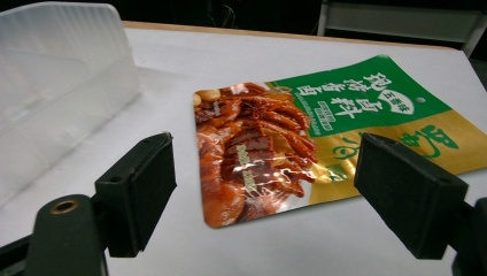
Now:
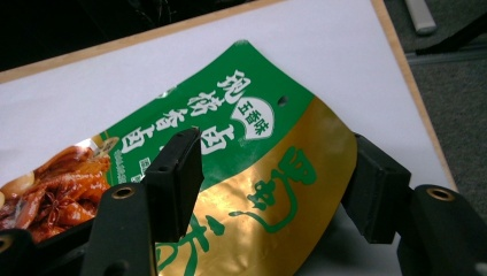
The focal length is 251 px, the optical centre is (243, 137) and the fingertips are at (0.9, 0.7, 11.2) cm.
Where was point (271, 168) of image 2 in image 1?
[414, 130]
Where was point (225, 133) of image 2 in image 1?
[376, 105]
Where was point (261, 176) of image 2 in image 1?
[407, 131]
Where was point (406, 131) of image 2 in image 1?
out of view
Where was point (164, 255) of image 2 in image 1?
[348, 152]
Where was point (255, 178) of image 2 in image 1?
[402, 131]
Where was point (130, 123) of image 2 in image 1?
[297, 81]
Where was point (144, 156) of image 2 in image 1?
[320, 100]
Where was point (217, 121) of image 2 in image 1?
[368, 97]
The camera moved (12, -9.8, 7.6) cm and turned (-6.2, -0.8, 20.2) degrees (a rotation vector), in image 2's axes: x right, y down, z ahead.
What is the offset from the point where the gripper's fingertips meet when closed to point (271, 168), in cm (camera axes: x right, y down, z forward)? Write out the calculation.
In image 1: (414, 130)
Lens distortion: small
Corrected for the turn = (414, 130) rotated by (6.2, 0.8, -20.2) degrees = (405, 42)
Disparity in x = 405 - 271 = 134 px
Pixels from centre = 405 - 243 = 162 px
Depth = (focal length * move right - pixels from centre * move ahead) / disparity = (251 * 12 - 162 * 7.6) / 134 = (3012 - 1231.2) / 134 = 1780.8 / 134 = 13.3 cm
Right of the camera = (x - centre x) * depth / focal length = (271 - 243) * 13.3 / 251 = 1.5 cm
Down from the camera = (y - centre y) * depth / focal length = (168 - 137) * 13.3 / 251 = 1.6 cm
Offset = (right, down, depth) - fingertips = (1.5, 1.6, 13.3) - (0.9, 0.7, 11.2) = (0.6, 0.9, 2.1) cm
Is that point where the fingertips would close? no
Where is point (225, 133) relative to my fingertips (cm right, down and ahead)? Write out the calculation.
In image 1: (376, 105)
Lens distortion: small
Corrected for the turn = (376, 105) rotated by (6.2, 0.8, -20.2) degrees = (360, 30)
Disparity in x = 360 - 225 = 135 px
Pixels from centre = 360 - 243 = 117 px
Depth = (focal length * move right - pixels from centre * move ahead) / disparity = (251 * 12 - 117 * 7.6) / 135 = (3012 - 889.2) / 135 = 2122.8 / 135 = 15.7 cm
Right of the camera = (x - centre x) * depth / focal length = (225 - 243) * 15.7 / 251 = -1.1 cm
Down from the camera = (y - centre y) * depth / focal length = (133 - 137) * 15.7 / 251 = -0.3 cm
Offset = (right, down, depth) - fingertips = (-1.1, -0.3, 15.7) - (0.9, 0.7, 11.2) = (-2.0, -1.0, 4.5) cm
Is that point where the fingertips would close? no
